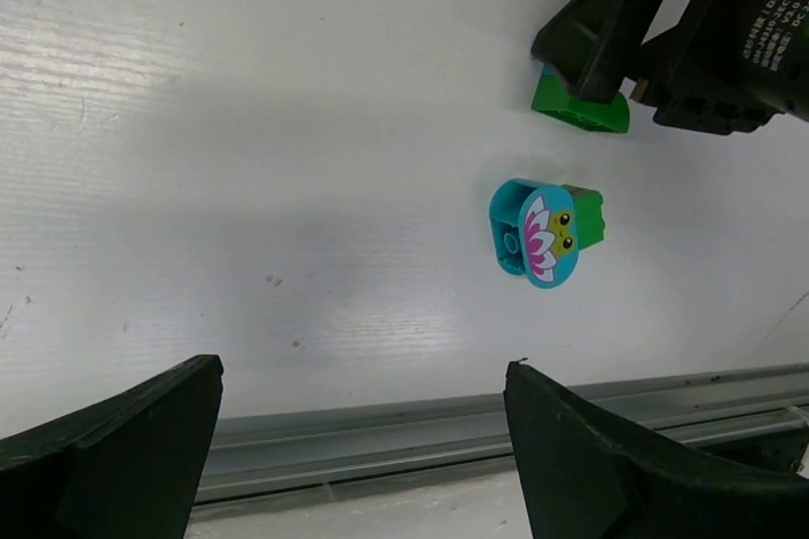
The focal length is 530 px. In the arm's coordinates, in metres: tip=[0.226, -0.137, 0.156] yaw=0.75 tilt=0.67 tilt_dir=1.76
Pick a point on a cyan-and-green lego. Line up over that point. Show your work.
Cyan-and-green lego: pixel (543, 221)
Where the gripper would land: (263, 259)
Offset right in the image ≈ 0.154 m
Offset up in the image ≈ 0.017 m
Image right, in the arm's axes = (cos(yaw), sin(yaw)) = (cos(0.75), sin(0.75)) = (0.732, 0.682)
Image up, in the arm's axes = (-sin(yaw), cos(yaw)) = (-0.682, 0.732)
Move = offset right × image right + offset up × image up = 0.154 × (0.732, 0.682) + 0.017 × (-0.682, 0.732) = (0.101, 0.117) m
New position = tip + move = (0.226, -0.137) + (0.101, 0.117) = (0.327, -0.020) m
Length of the move = √(0.101² + 0.117²) = 0.155 m
Lined up before the move (within 0.02 m)? 0.155 ≥ 0.02, so no
